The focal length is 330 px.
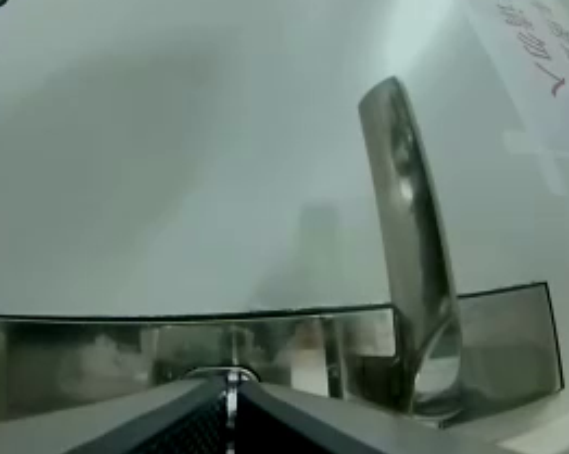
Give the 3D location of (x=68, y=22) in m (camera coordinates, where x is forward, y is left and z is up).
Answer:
(0.218, 0.184, 0.179)

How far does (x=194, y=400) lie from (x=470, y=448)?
0.08 meters

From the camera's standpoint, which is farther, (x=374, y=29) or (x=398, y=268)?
(x=374, y=29)

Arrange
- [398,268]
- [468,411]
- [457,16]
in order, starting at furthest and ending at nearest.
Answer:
[457,16] → [468,411] → [398,268]

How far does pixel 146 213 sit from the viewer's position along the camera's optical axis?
172 mm

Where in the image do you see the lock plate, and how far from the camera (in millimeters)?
[81, 366], 137 millimeters

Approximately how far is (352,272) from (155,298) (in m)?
0.11

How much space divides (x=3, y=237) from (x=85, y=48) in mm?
159

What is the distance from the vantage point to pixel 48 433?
0.201 ft

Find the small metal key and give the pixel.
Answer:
[231,374]

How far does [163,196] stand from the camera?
0.18 meters

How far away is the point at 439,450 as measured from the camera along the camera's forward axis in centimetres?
7.0

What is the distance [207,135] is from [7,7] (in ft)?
0.93

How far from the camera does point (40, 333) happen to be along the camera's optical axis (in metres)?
0.14

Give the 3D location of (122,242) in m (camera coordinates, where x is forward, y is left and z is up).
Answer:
(0.165, 0.088, -0.009)

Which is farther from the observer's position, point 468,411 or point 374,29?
point 374,29

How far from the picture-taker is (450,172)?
0.21 m

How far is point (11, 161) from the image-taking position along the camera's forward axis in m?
0.17

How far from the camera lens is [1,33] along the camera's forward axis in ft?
0.69
